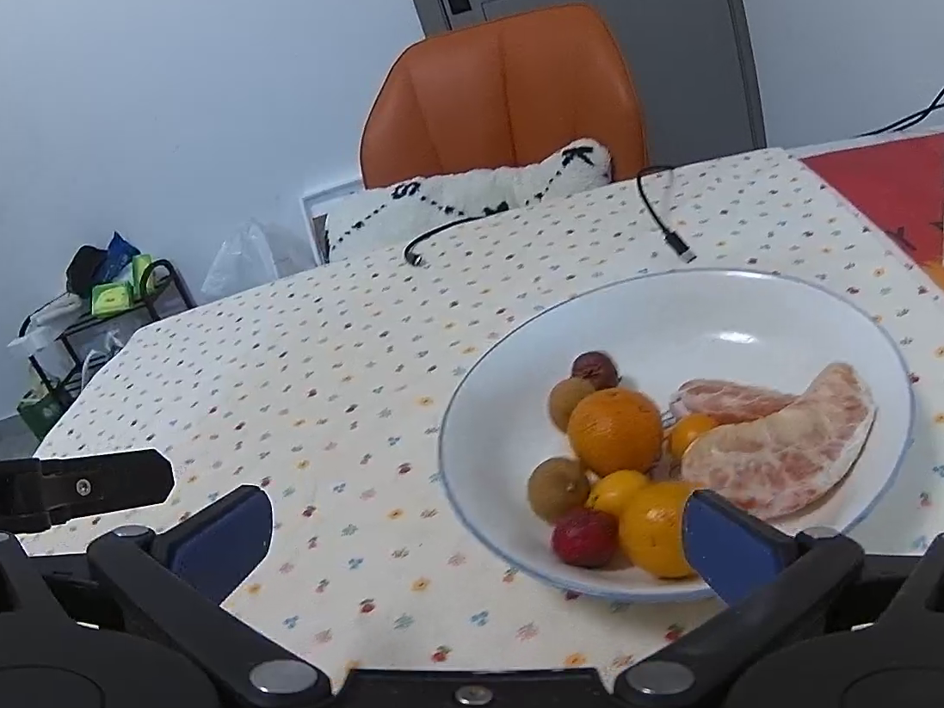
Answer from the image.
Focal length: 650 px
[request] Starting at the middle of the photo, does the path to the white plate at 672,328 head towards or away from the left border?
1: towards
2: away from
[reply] 2
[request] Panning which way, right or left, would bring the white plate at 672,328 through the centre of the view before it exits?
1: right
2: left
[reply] 1
